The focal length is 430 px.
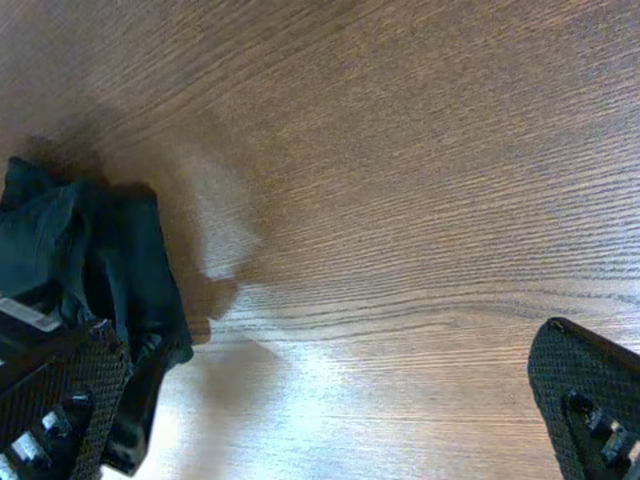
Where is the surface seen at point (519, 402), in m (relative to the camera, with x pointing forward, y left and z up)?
(0.254, -0.119, -0.096)

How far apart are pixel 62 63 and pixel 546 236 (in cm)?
31.7

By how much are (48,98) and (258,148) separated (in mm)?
175

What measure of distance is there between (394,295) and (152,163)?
0.183 metres

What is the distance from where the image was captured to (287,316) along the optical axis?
30.5cm

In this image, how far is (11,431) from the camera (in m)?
0.064

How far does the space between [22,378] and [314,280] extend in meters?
0.216

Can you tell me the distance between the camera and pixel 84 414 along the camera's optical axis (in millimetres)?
85

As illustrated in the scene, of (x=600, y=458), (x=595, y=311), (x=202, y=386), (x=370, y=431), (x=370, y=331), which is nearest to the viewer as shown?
(x=600, y=458)

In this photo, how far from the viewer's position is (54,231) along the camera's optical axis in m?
0.283

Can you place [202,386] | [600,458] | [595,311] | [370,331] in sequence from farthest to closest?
[202,386]
[370,331]
[595,311]
[600,458]

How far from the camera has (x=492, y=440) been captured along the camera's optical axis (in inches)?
10.86

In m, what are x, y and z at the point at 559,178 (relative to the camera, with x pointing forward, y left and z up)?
(0.193, -0.108, 0.028)

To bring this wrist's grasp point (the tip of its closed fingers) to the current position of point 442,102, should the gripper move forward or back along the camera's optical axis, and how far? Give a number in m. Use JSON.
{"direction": "forward", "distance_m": 0.106}

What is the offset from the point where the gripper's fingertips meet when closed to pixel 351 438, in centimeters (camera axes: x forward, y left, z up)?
(23.9, -2.3, -11.9)

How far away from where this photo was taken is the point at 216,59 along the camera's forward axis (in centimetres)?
24.0

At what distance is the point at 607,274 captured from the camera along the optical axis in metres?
0.202

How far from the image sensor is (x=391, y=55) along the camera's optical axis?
201 millimetres

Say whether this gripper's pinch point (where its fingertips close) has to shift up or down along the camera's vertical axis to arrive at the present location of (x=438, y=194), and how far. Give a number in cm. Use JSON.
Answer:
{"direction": "up", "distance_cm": 5.8}

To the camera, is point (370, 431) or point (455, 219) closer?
point (455, 219)

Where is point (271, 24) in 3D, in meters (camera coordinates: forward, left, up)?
(0.219, 0.025, 0.109)

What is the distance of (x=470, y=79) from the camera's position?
0.628 ft

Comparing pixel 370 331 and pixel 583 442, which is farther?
pixel 370 331

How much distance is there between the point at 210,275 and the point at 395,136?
17.5 centimetres

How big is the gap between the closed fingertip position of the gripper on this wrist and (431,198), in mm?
151

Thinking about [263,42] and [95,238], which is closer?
[263,42]

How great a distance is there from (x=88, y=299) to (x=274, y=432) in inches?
7.45
